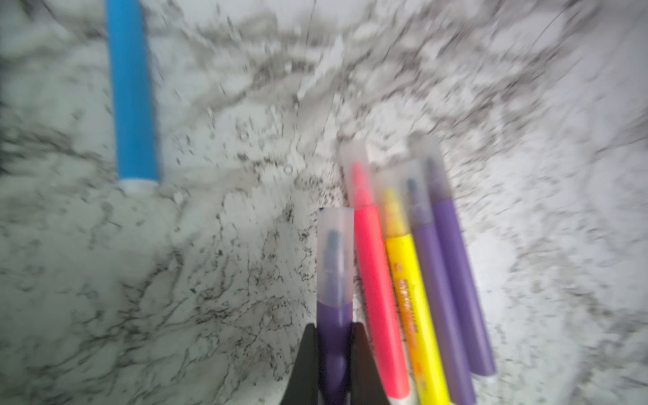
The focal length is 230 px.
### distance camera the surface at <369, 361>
64 mm.

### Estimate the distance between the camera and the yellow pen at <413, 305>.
123 mm.

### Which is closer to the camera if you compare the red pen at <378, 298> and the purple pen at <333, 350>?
The purple pen.

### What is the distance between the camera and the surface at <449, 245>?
129 mm.

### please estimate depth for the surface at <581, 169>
160 mm.

